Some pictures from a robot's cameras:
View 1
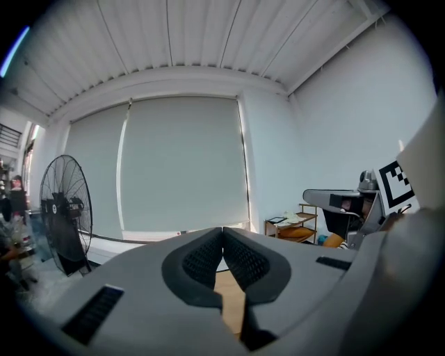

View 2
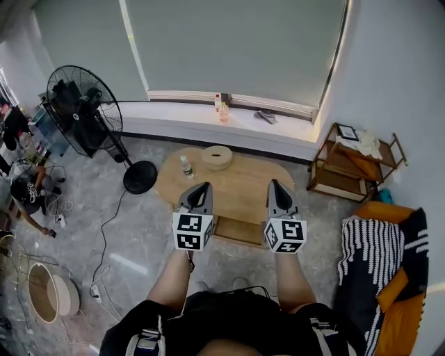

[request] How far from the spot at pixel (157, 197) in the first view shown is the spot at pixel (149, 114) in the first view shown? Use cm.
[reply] 129 centimeters
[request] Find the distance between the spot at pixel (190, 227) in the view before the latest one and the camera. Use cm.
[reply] 132 centimeters
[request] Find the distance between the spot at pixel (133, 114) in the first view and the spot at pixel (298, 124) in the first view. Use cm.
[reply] 295 centimeters
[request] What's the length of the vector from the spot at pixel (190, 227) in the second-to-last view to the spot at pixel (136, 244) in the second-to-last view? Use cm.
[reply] 97 centimeters
